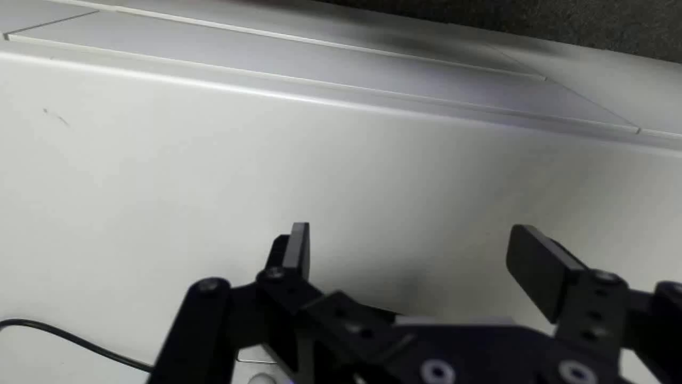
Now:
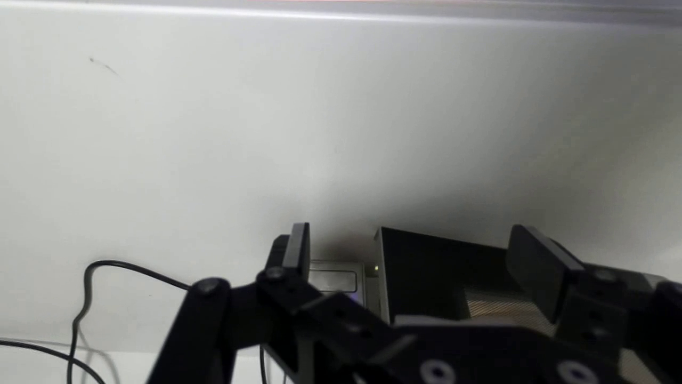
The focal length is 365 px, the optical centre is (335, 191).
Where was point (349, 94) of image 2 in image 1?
[301, 166]
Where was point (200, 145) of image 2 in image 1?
[148, 202]
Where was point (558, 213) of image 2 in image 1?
[489, 289]
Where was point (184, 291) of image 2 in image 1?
[105, 357]
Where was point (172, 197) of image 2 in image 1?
[108, 252]
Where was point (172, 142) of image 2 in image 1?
[118, 197]
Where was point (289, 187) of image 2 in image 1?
[235, 249]
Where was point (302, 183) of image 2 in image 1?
[249, 246]
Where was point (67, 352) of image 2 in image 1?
out of view
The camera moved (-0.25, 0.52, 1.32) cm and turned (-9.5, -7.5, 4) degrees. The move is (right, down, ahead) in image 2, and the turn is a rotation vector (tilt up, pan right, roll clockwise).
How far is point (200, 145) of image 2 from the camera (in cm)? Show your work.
Match in image 1: (148, 202)
Lens distortion: small
Without the rotation = (148, 202) rotated by (9.5, 7.5, -4) degrees = (203, 153)
Shift in y = 153 − 145 = 8 px, too small to triangulate
Estimated depth ≈ 33.0 cm
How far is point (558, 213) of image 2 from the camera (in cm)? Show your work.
Match in image 1: (489, 289)
Lens distortion: small
Without the rotation = (489, 289) rotated by (9.5, 7.5, -4) degrees = (548, 218)
Shift in x = 548 − 558 = -10 px
Pixels from centre = 548 − 335 = 213 px
Depth = (focal length × move right − pixels from centre × move ahead) / shift = (365 × (-0.25) − 213 × 1.32) / (-10) = (-91.25 − 281.16) / (-10) = -372.41 / (-10) = 37.2 cm
